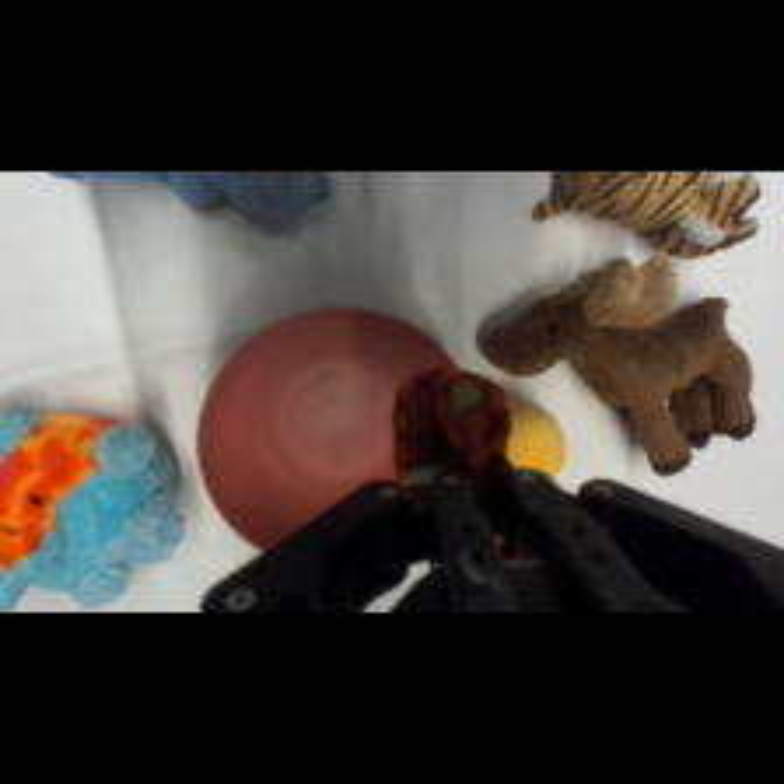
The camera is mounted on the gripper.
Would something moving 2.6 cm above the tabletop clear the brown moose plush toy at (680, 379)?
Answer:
no
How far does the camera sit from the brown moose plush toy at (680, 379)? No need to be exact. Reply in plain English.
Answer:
Around 31 cm.
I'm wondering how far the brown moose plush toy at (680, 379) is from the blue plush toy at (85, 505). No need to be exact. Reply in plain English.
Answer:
Around 40 cm, point to point.
